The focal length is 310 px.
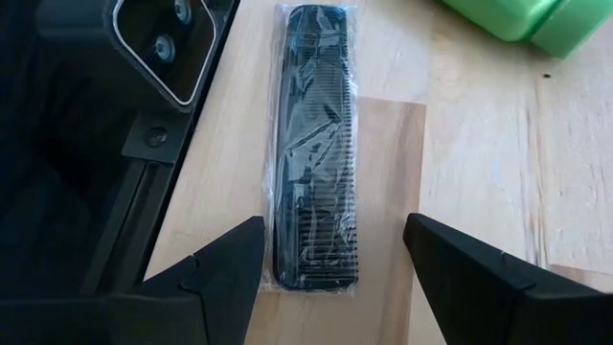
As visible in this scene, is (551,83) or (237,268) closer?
(237,268)

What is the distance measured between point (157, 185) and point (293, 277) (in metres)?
0.061

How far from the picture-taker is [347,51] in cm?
12.7

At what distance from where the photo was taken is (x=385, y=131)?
12.0cm

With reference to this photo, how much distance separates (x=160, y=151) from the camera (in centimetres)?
11.9

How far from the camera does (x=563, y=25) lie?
0.382 ft

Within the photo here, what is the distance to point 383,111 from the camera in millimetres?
123

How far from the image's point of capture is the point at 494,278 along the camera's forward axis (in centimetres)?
6.4

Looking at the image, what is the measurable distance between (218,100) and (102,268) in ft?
0.245

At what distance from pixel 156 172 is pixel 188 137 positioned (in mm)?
18

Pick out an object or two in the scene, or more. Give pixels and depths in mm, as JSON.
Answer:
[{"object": "black frame rail", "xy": [144, 144], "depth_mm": 121}]

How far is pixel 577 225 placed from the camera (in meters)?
0.106

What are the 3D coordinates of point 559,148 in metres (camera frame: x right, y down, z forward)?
(0.093, -0.010, 0.116)

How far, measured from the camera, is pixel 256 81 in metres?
0.129

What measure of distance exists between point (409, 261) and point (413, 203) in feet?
0.065

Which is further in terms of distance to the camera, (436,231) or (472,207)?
(472,207)

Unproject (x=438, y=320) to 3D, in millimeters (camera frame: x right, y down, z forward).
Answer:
(35, 41, 87)

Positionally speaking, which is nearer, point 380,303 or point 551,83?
point 380,303
